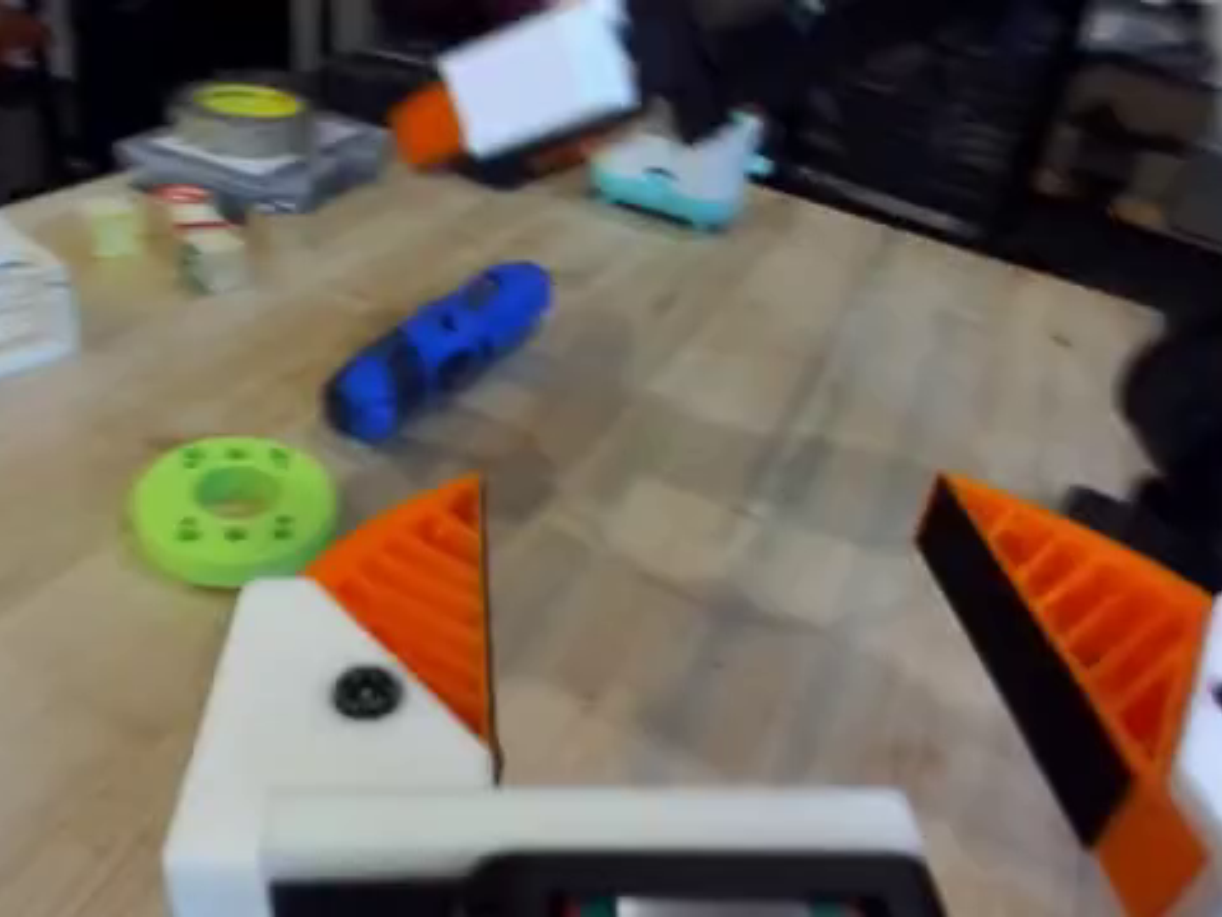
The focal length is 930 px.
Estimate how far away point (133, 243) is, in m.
0.616
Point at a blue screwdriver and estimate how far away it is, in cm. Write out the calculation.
Position in the image: (444, 345)
Opposite edges: (414, 313), (466, 385)
Size in pixels = √((466 - 414)² + (385 - 313)²) = 89 px
Real size ≈ 5.1 cm
Depth = focal length × real size / size in pixels = 930 × 5.1 / 89 = 53.3 cm
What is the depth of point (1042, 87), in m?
1.559
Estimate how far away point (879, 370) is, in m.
0.649
